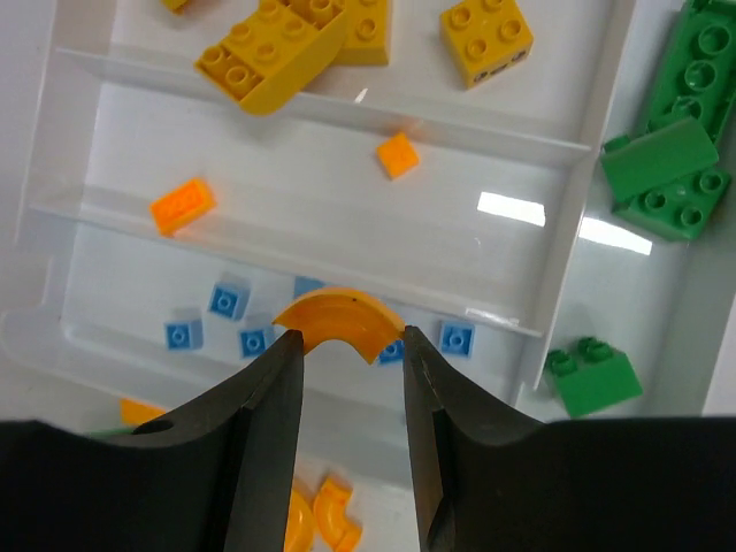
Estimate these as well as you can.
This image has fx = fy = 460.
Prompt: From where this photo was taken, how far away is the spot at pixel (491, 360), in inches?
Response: about 8.9in

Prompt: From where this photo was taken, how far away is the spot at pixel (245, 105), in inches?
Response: about 7.3in

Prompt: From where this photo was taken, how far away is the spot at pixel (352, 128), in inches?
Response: about 9.1in

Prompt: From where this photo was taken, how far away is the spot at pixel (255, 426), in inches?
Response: about 3.2in

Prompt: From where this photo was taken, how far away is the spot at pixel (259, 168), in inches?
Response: about 9.5in

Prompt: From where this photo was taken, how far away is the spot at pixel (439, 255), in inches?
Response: about 9.0in

